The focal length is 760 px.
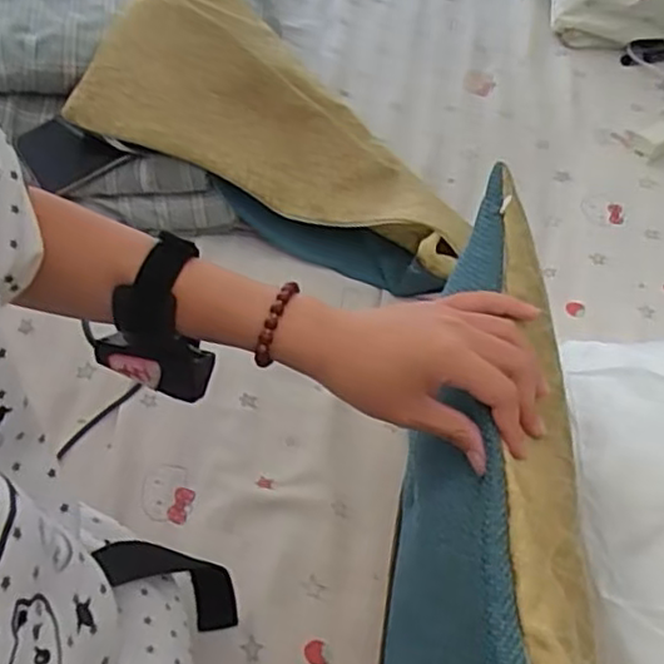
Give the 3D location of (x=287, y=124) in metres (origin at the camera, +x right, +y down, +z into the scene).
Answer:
(-0.049, -0.228, 0.829)

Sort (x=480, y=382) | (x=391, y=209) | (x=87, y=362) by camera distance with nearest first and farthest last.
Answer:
1. (x=480, y=382)
2. (x=87, y=362)
3. (x=391, y=209)

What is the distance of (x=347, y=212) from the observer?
813 mm

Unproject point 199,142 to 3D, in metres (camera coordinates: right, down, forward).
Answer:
(-0.136, -0.195, 0.776)

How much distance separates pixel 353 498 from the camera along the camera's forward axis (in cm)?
67.7

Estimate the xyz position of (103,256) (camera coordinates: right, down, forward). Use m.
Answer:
(-0.128, -0.042, 0.423)

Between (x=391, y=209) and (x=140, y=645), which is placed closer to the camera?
(x=140, y=645)

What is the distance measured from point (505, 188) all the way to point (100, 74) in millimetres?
467

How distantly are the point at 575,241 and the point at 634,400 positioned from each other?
27.2 cm

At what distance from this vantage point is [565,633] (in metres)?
0.366

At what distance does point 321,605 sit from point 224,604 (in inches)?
3.09

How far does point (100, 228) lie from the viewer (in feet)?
1.411

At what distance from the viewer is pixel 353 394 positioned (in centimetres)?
43.3

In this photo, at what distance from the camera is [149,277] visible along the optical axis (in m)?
0.425

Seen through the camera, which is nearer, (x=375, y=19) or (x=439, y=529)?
(x=439, y=529)

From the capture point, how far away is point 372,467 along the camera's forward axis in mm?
697

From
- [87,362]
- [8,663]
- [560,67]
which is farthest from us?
[560,67]

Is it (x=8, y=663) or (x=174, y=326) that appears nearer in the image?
(x=8, y=663)

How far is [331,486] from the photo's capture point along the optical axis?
0.681 m

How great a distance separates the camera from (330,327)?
43.2 centimetres

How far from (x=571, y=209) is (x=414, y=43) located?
36.9cm

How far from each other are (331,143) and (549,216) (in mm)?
281

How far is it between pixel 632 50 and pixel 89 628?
107.2 cm
